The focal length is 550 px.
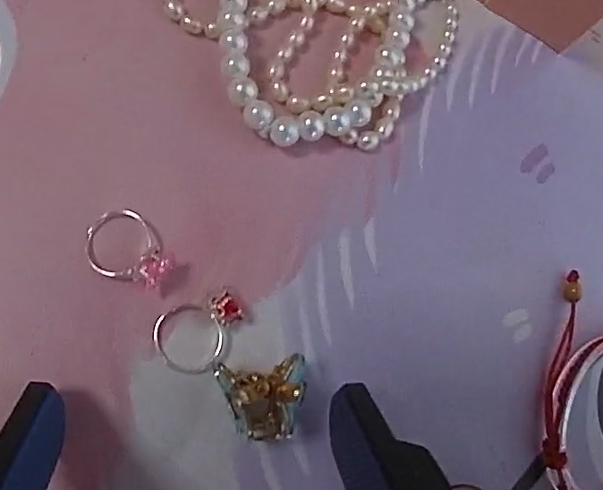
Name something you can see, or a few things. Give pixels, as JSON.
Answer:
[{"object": "pink-stone ring", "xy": [123, 247]}, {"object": "butterfly ring", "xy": [263, 399]}, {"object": "red-stone ring", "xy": [191, 337]}, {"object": "pearl necklace", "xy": [311, 36]}]

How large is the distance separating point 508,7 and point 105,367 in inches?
6.98

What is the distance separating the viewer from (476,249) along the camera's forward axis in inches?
6.19

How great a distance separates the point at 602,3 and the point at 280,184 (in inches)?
5.09

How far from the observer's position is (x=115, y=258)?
13.0 centimetres

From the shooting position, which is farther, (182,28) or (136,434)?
(182,28)

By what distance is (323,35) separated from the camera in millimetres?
158

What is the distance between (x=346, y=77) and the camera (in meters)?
0.156

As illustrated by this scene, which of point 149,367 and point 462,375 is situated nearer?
point 149,367

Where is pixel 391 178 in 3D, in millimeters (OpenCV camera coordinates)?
(26, -19, 154)

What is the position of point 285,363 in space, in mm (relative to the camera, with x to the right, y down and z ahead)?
(-3, 29, 134)

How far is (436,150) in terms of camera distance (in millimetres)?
161

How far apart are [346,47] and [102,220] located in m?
0.086

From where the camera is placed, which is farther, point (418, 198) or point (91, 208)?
point (418, 198)

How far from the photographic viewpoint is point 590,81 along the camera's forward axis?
0.619 feet

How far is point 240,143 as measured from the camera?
14.5 centimetres

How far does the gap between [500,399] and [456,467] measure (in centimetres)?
2.3

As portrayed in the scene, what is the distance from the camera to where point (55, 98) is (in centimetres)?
13.4
